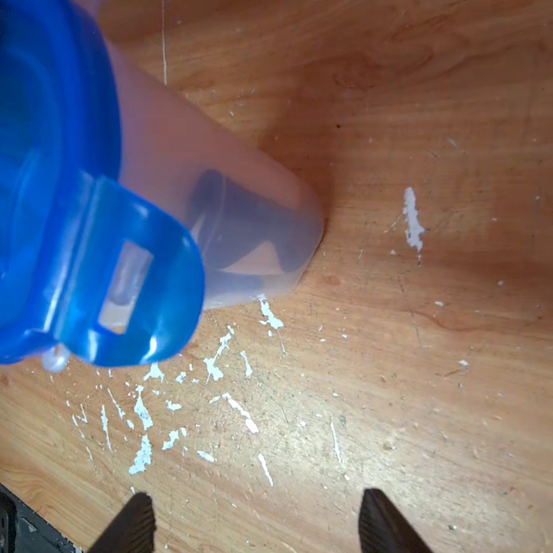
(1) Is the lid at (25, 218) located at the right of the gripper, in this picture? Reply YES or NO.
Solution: NO
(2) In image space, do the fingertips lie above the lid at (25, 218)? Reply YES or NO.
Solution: NO
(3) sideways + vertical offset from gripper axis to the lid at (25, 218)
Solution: left 5.2 cm, up 7.0 cm
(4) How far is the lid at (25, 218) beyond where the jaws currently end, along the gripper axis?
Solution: 1.4 cm
